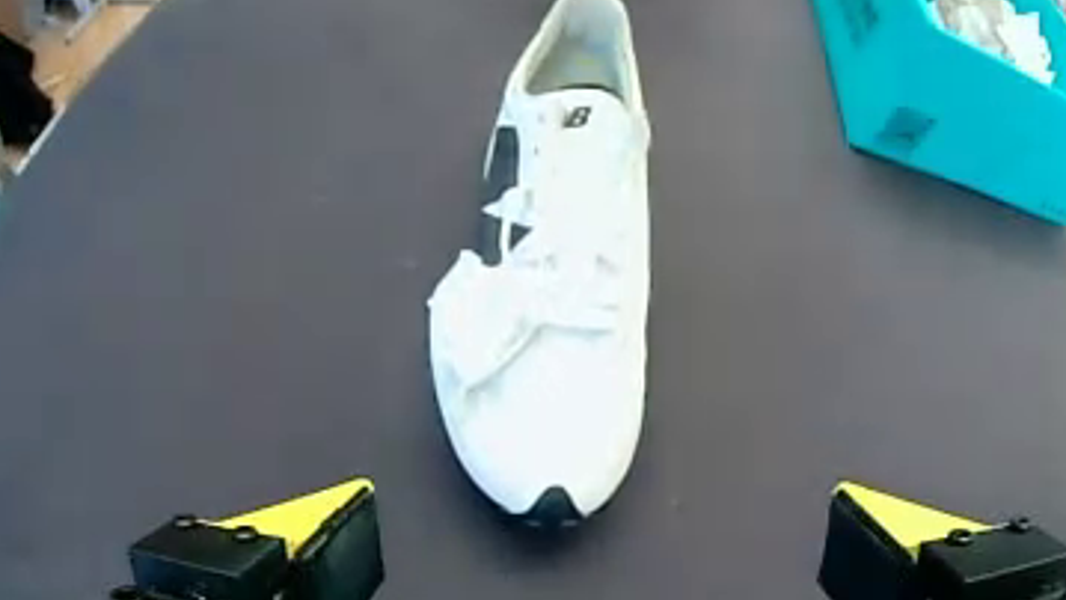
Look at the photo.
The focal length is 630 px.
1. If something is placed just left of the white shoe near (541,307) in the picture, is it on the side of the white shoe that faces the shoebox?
no
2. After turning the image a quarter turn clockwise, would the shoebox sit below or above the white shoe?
below
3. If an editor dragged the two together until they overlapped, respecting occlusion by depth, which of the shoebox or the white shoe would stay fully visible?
the white shoe
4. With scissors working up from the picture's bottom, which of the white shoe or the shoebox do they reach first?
the white shoe
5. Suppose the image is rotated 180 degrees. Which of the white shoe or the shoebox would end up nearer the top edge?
the white shoe
